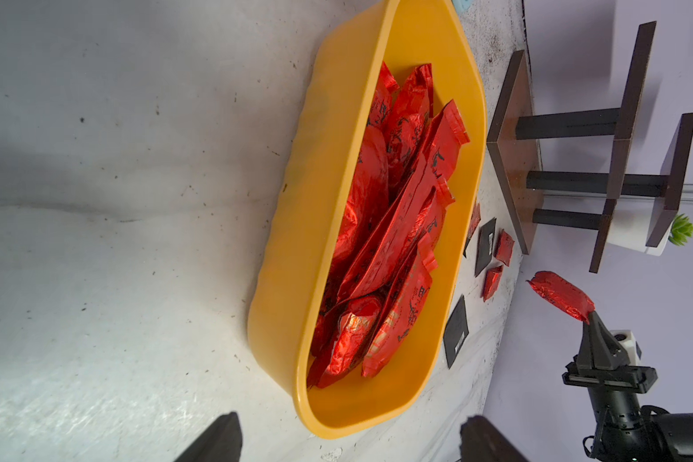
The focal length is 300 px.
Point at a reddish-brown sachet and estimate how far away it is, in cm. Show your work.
Position in the image: (550, 285)
Opposite edges: (534, 276), (591, 312)
Span in pixels = √((591 − 534)² + (312 − 276)²) = 67 px
Real span ≈ 9.8 cm
Depth = focal length × real span / span in pixels = 300 × 9.8 / 67 = 43.9 cm
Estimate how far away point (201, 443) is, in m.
0.08
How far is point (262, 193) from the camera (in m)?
0.18
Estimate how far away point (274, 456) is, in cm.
22.1
